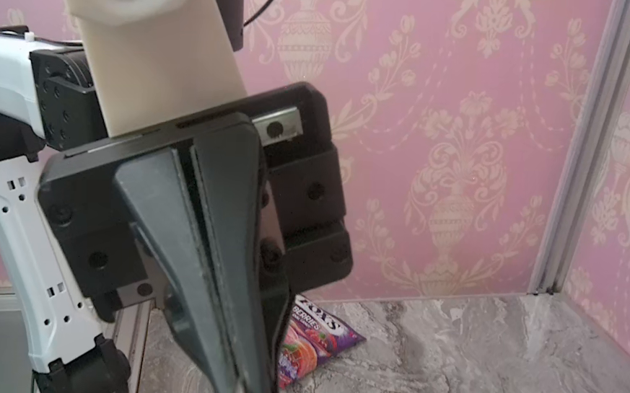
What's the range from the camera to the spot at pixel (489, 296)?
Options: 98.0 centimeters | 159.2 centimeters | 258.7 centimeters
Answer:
98.0 centimeters
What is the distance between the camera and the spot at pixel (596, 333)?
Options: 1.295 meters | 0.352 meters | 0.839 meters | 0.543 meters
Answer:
0.839 meters
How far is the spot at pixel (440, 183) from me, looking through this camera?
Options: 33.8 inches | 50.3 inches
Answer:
33.8 inches
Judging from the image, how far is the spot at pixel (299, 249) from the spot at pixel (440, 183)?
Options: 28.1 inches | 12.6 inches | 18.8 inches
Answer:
28.1 inches
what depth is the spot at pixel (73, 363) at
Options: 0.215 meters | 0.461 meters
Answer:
0.461 meters
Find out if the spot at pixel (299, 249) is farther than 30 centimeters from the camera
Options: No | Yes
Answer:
No
